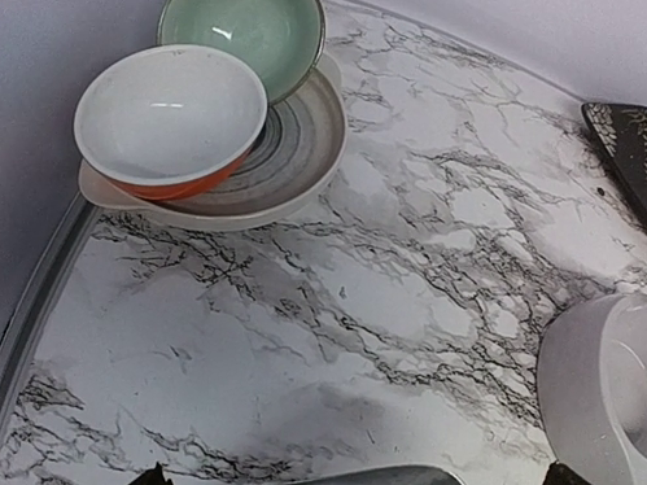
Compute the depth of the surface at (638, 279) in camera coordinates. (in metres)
Around 0.347 metres.

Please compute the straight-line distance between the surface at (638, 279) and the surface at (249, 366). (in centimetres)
Around 36.4 centimetres.

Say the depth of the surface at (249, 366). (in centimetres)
Around 24.6 centimetres.

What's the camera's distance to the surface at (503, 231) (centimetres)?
Around 33.3 centimetres.

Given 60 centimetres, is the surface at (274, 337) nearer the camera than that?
Yep.

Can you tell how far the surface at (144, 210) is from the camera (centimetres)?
Around 25.5 centimetres.

